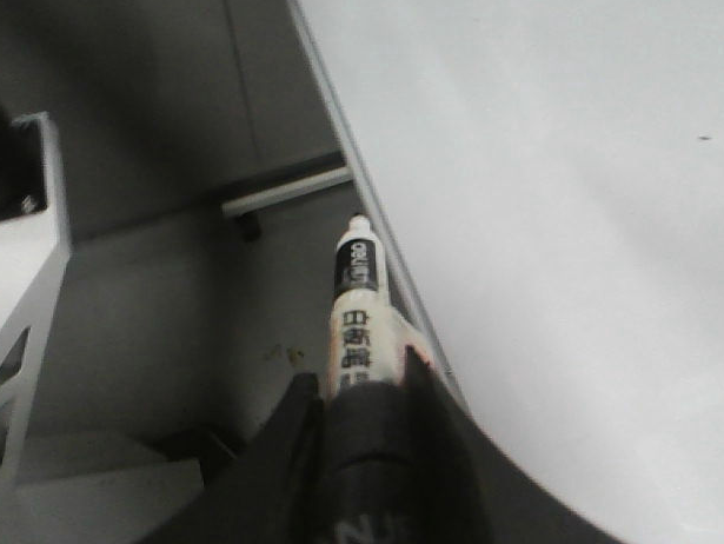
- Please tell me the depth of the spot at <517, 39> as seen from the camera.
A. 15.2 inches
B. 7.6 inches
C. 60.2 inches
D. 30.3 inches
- A.
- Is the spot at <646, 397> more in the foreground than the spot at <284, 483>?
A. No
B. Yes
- A.
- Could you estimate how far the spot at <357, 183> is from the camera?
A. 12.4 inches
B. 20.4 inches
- B.
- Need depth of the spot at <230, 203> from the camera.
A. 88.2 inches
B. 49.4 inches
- B.
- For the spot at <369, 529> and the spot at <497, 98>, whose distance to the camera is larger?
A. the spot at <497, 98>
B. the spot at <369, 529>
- A.
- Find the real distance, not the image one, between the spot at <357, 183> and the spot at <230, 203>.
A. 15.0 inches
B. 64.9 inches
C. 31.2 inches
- C.
